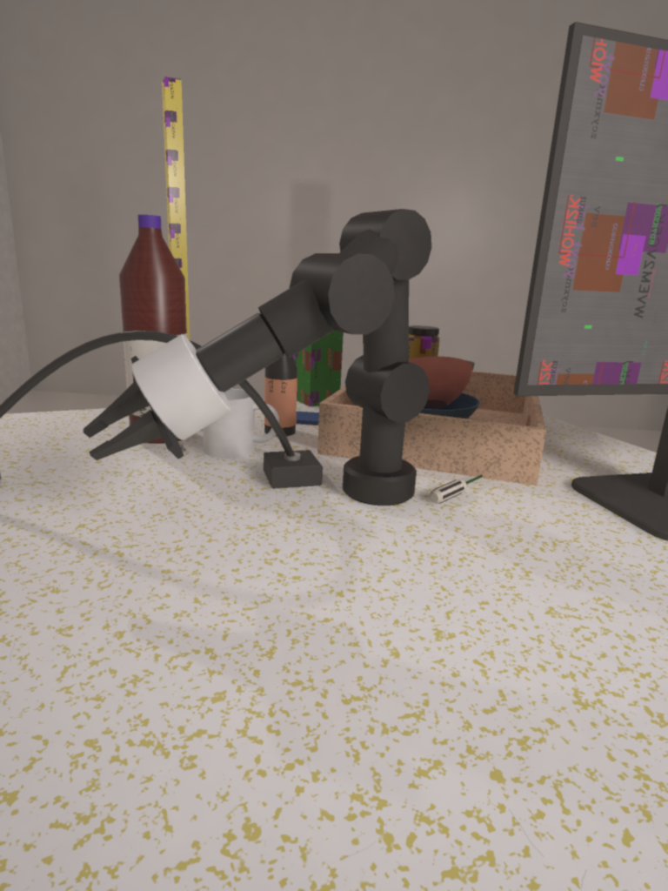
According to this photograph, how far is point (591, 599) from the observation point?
1.525ft

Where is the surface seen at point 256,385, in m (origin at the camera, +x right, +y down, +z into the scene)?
(-0.544, -0.423, 3.845)

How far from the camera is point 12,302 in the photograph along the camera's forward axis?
3.695 meters

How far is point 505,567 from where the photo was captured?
1.671 feet

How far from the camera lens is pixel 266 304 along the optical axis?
0.473 m

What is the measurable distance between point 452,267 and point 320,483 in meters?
3.171

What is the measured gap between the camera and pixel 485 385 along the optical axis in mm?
1076

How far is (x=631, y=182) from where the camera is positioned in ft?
1.698

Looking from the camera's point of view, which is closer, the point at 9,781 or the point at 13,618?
the point at 9,781

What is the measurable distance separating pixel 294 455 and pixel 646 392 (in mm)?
404

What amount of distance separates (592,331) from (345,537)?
32.6 centimetres

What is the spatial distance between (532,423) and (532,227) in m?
3.074

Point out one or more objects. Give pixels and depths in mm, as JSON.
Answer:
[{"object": "screwdriver", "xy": [450, 490], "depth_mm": 646}, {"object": "mug", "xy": [235, 428], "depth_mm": 745}]

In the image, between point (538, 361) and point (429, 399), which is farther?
point (429, 399)

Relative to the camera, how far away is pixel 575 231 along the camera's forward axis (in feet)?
1.700

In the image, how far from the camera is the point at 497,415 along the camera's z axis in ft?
3.437

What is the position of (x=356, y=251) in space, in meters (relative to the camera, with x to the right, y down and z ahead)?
(0.020, -0.174, 0.495)

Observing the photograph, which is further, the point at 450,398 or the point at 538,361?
the point at 450,398
